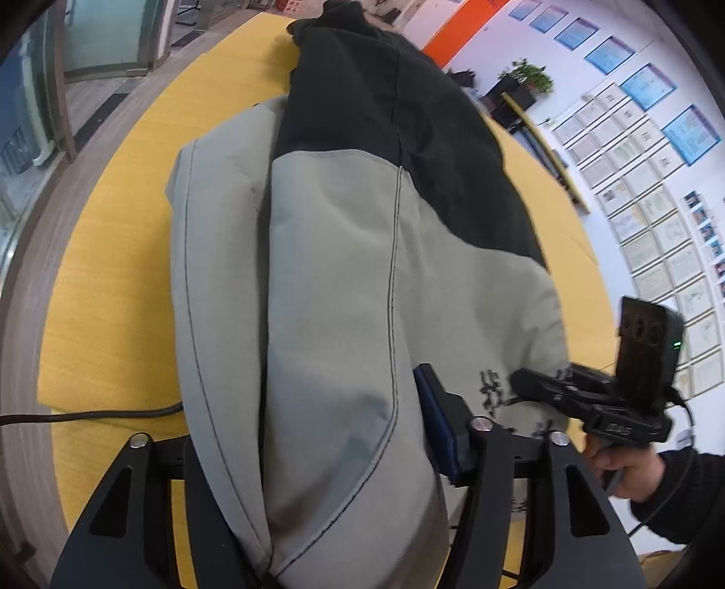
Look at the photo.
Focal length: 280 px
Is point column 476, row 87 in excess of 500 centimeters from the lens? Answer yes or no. No.
